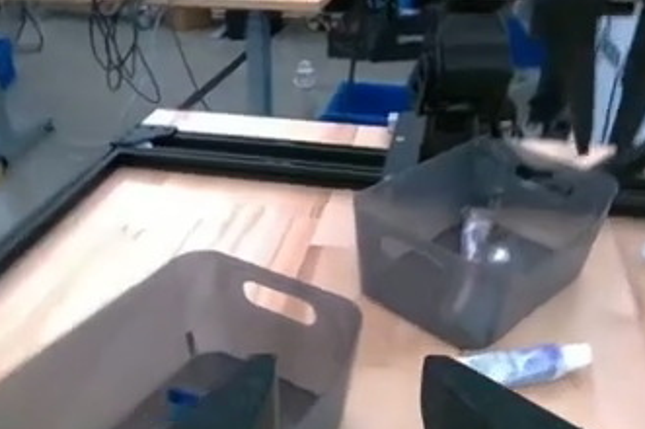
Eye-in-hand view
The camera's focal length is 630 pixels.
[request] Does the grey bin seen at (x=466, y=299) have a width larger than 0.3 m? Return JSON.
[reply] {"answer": false}
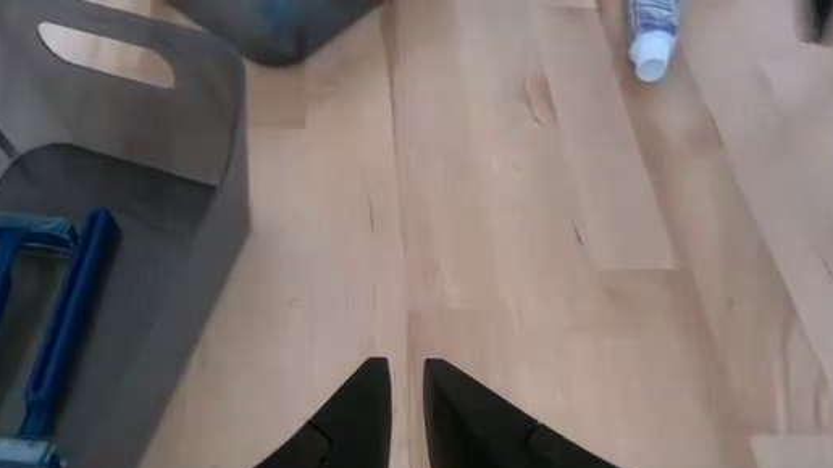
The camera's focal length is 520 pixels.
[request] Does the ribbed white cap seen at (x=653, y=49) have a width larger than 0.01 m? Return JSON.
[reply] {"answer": true}
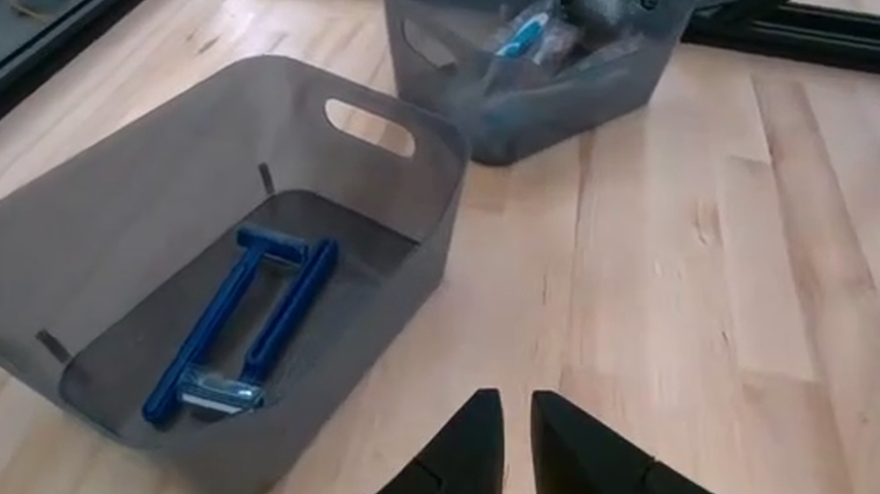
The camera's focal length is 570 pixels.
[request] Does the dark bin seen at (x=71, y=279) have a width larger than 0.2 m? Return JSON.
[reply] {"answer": false}
